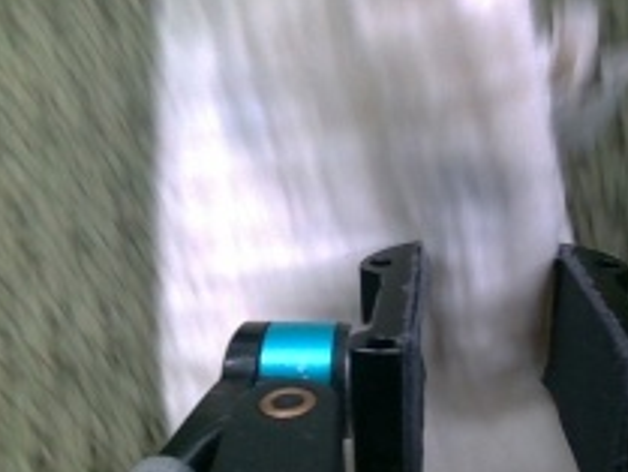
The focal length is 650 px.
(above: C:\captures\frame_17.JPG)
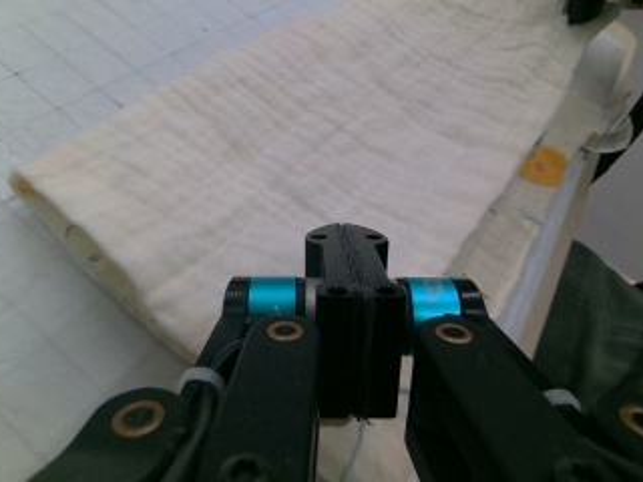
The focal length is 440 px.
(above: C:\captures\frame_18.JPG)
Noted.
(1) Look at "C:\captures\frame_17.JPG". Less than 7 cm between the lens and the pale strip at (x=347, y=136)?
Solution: No
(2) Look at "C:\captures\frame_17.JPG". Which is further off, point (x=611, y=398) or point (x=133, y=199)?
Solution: point (x=133, y=199)
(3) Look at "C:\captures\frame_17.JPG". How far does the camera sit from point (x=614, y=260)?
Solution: Approximately 9.6 cm.
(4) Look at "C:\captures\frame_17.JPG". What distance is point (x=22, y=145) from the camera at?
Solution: The depth is 15.4 cm.
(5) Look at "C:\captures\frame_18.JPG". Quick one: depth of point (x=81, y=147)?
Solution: 15.4 cm, roughly.
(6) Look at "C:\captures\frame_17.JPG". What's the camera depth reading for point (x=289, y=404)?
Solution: Estimated at 7.3 cm.
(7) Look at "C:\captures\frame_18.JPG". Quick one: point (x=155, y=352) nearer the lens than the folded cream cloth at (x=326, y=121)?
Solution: Yes
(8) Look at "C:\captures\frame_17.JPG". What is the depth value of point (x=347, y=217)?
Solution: Its depth is about 13.9 cm.
